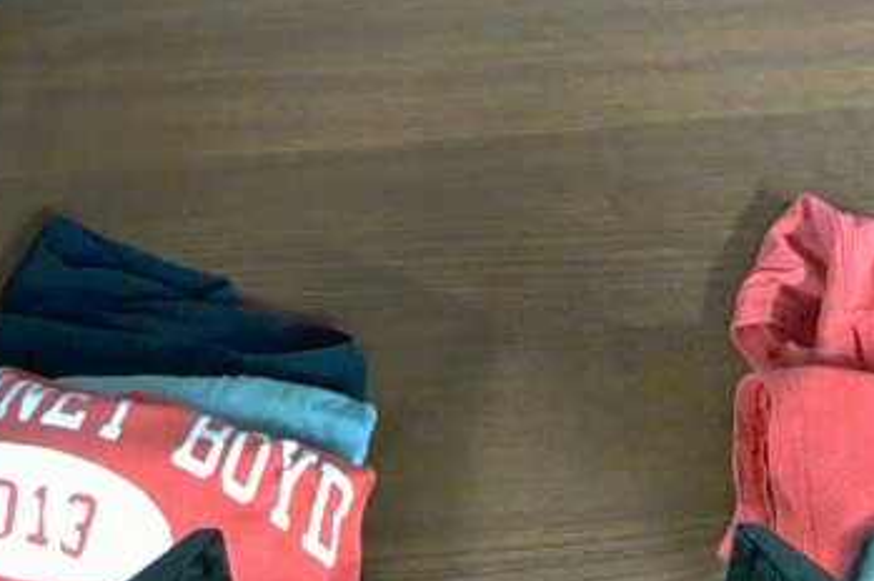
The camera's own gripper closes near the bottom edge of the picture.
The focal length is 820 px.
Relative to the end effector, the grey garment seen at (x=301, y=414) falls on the left.
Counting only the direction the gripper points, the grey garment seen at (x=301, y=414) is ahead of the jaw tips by 0.27 m.
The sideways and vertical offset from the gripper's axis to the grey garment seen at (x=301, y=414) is 0.09 m to the left and 0.17 m down.
